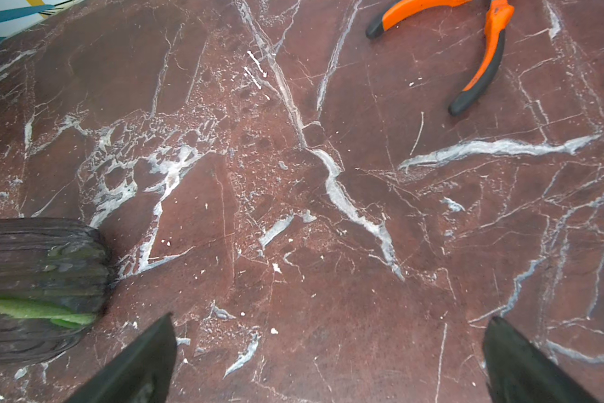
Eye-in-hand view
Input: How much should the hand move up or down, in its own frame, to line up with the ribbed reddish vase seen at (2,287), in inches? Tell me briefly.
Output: It's 3.0 inches down.
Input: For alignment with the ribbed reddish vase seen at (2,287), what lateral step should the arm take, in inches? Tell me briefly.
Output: Around 8.5 inches left.
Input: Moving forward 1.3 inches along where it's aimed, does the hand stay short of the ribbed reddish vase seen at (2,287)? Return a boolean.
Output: True
